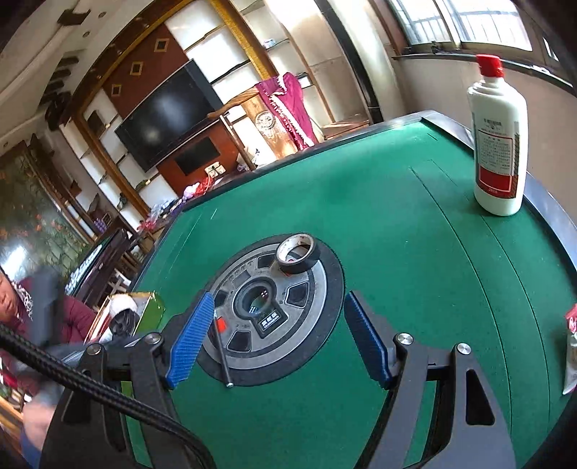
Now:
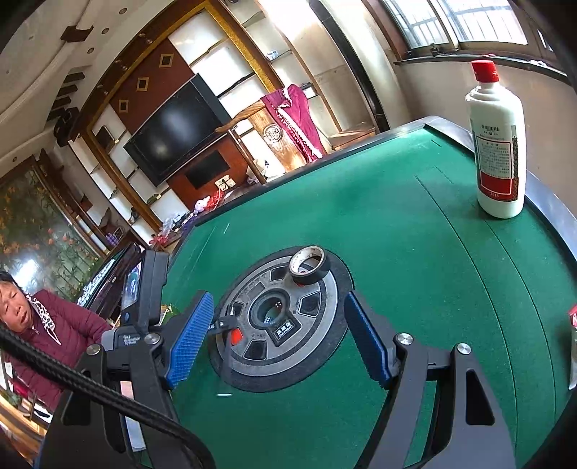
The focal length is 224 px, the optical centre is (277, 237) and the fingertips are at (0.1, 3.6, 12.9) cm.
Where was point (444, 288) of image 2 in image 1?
[438, 284]
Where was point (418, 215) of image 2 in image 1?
[412, 208]
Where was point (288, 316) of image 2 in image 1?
[274, 306]
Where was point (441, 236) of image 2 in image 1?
[436, 230]
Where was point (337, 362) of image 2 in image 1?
[326, 356]
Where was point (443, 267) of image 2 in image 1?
[438, 261]
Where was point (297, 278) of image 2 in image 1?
[284, 267]
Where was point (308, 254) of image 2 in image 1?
[297, 242]
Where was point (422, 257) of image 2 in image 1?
[416, 250]
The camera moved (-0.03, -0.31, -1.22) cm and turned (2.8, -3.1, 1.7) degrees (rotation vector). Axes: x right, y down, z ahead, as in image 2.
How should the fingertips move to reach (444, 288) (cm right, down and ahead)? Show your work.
Match in image 1: (438, 284)
Lens distortion: too large to triangulate
Depth by eye ≈ 17.4 cm
Right of the camera ≈ 16.8 cm
Down from the camera ≈ 5.2 cm
From the fingertips = (right, down, depth) - fingertips = (16.8, 5.2, 17.4) - (0.1, 3.6, 12.9) = (16.7, 1.6, 4.5) cm
Is that point where the fingertips would close? no
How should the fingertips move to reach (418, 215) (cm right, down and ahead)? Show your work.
Match in image 1: (412, 208)
Lens distortion: too large to triangulate
Depth by eye ≈ 26.0 cm
Right of the camera ≈ 19.3 cm
Down from the camera ≈ -2.9 cm
From the fingertips = (right, down, depth) - fingertips = (19.3, -2.9, 26.0) - (0.1, 3.6, 12.9) = (19.2, -6.5, 13.1) cm
Is that point where the fingertips would close? no
